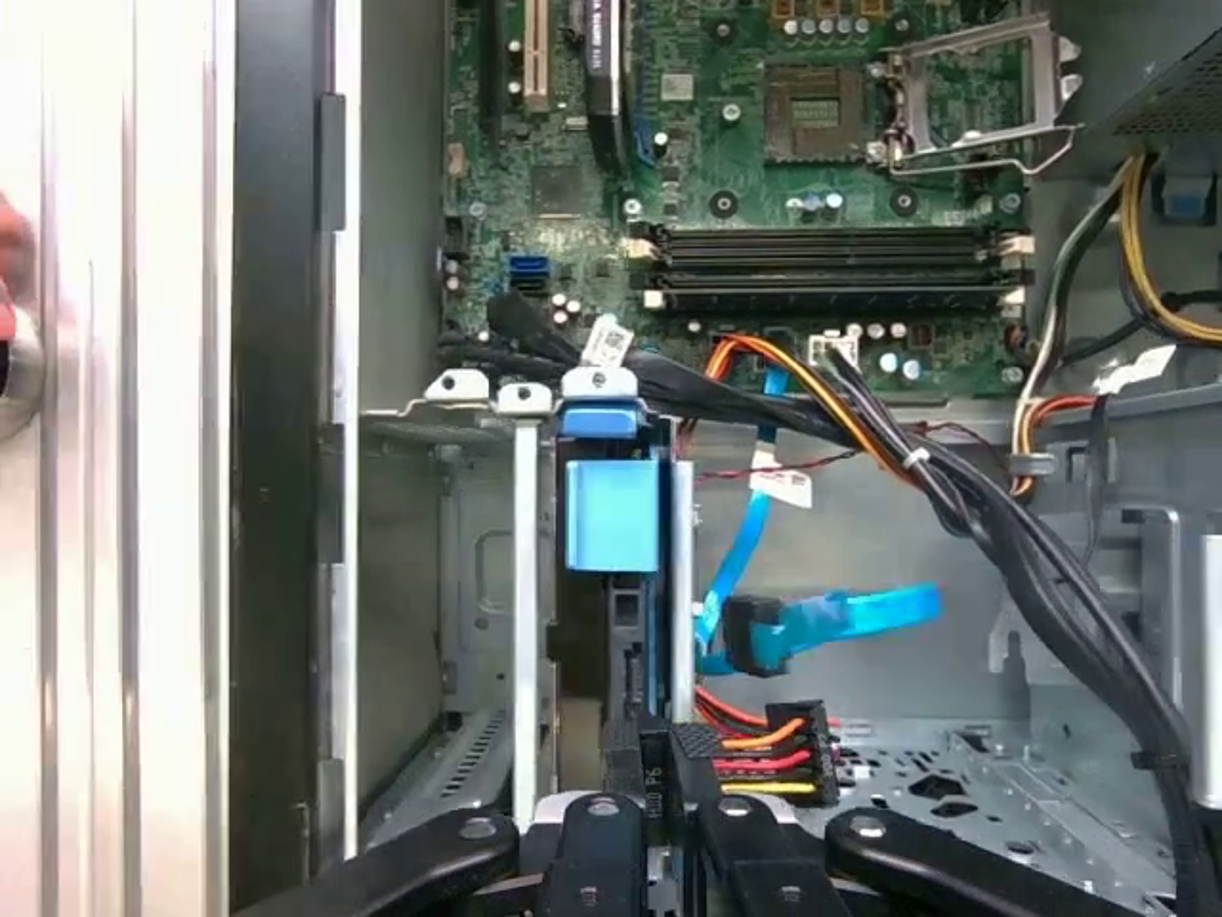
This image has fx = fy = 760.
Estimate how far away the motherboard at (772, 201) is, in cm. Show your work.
Actual span ≈ 24.1 cm
Edges: (447, 201), (1024, 201)
Apparent span = 1024 − 447 = 577 px
Distance from the camera = focal length × actual span / apparent span = 760 × 24.1 / 577 = 31.7 cm
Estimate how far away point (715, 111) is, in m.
0.321
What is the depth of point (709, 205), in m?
0.320
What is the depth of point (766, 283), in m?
0.306
